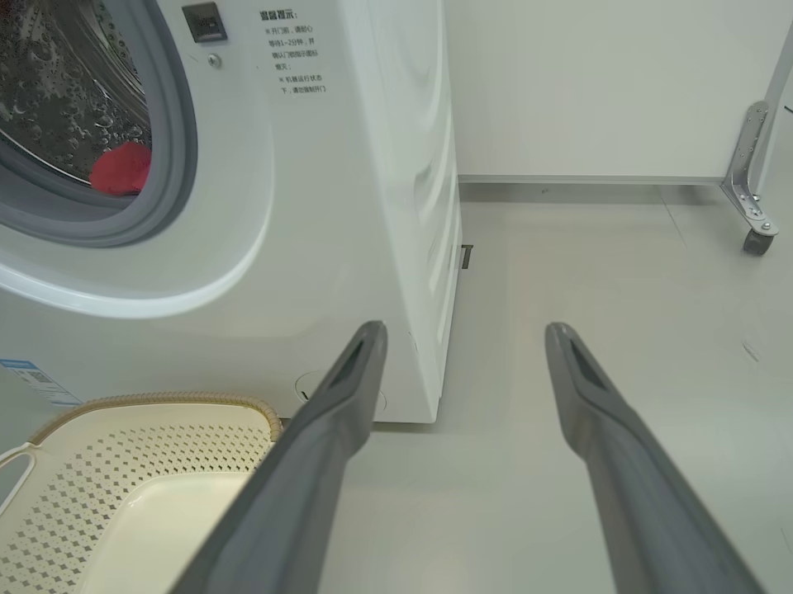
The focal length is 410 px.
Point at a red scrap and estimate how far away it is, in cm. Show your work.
Position in the image: (122, 167)
Endpoints: (114, 195), (127, 142)
Size in the image = √((127 − 114)² + (195 − 142)²) = 55 px
True size ≈ 5.4 cm
Distance from the camera = focal length × true size / size in the image = 410 × 5.4 / 55 = 40.3 cm
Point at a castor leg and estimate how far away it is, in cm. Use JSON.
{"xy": [755, 240], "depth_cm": 72.7}
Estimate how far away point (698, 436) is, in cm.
49.4
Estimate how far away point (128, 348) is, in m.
0.443
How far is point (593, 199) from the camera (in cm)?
93.6
